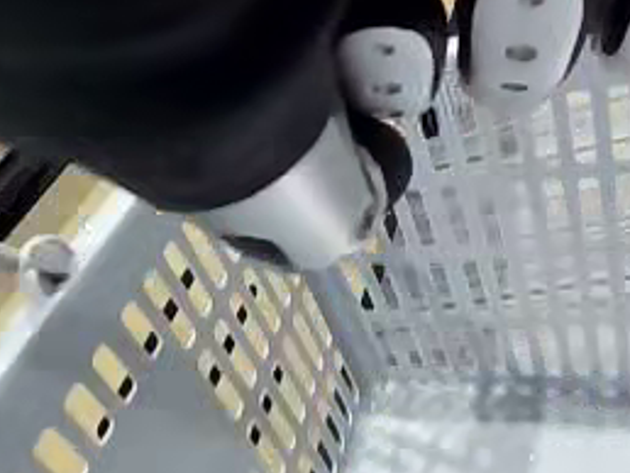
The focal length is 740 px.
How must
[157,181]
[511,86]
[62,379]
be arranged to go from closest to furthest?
1. [157,181]
2. [511,86]
3. [62,379]

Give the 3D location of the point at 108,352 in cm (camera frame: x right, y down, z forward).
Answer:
(-6.4, 3.5, 24.4)

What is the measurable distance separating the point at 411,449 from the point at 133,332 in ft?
0.637

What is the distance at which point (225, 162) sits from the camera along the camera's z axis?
7.3 centimetres

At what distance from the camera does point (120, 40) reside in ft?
0.198

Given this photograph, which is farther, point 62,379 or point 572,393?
point 572,393

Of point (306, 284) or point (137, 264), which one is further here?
point (306, 284)

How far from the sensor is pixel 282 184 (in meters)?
0.082

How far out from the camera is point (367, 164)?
104 mm

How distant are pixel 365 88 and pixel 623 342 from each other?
0.297m

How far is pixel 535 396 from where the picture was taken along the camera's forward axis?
388mm

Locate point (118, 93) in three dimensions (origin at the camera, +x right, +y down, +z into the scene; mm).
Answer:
(-17, -13, 66)

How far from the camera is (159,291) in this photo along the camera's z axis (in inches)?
10.51

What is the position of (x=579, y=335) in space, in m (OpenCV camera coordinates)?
(0.128, 0.047, 0.357)

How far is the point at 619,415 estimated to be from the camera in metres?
0.365

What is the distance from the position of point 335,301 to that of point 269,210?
302mm

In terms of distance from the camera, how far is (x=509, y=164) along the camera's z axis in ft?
1.031

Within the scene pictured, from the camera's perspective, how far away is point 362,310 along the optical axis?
0.387m

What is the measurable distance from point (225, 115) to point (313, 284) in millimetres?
314

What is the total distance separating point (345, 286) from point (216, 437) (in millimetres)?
108

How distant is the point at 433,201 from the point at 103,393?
0.539 ft

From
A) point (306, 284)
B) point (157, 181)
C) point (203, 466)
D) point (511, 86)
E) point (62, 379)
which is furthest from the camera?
point (306, 284)

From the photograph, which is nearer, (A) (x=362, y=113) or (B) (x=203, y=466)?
(A) (x=362, y=113)
